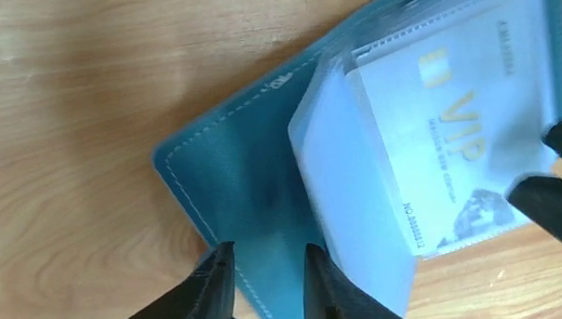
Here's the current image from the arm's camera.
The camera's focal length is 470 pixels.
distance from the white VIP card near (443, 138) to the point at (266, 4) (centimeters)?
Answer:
6.8 cm
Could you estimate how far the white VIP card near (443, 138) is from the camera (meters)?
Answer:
0.147 m
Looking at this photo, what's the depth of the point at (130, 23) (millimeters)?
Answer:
133 mm
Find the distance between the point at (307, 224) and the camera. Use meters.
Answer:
0.143 m
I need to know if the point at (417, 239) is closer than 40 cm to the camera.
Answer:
yes
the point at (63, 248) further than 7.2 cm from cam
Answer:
yes
